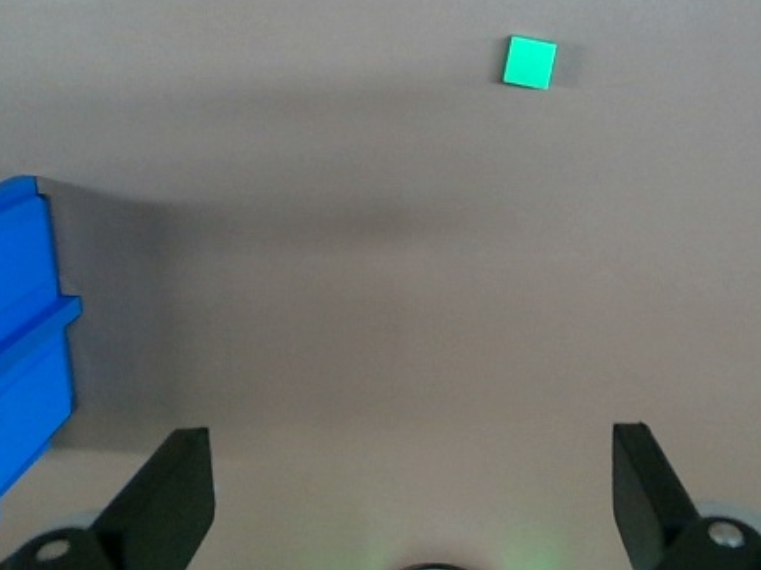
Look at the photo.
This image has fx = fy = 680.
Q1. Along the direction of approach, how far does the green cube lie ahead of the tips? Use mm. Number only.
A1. 376

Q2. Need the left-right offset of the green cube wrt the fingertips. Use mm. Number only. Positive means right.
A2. 70

